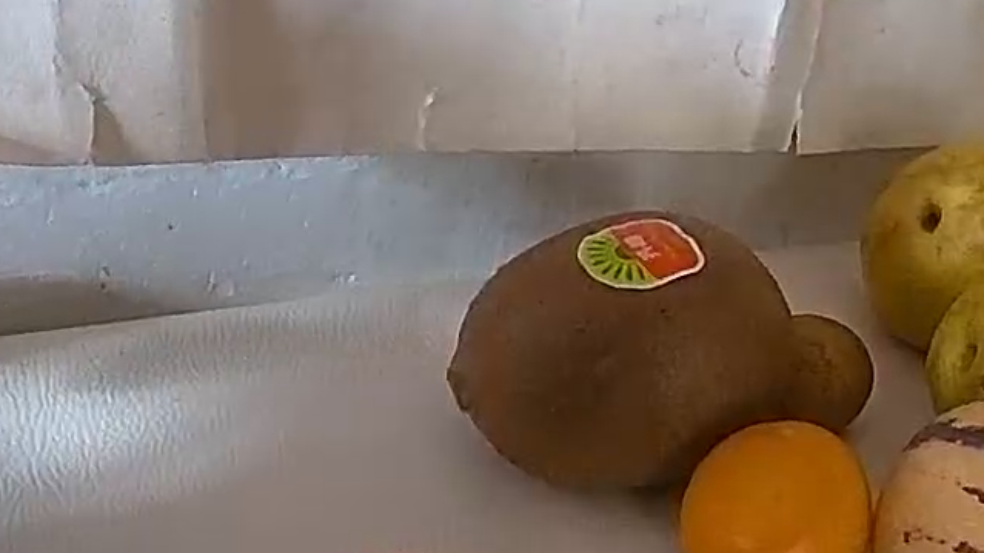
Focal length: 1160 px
From the camera's view, a person staring at the small yellow-orange fruit at (778,521) hears 'look at the big kiwi at (621,364)'. Which way do they turn, left or right?

left

Looking from the camera, where would a wedge on the small yellow-orange fruit at (778,521) stop it from drifting sideways into the big kiwi at (621,364), right or left?

left

Sweeping upward from the bottom border of the picture, would the big kiwi at (621,364) be reached before the small yellow-orange fruit at (778,521)?

no

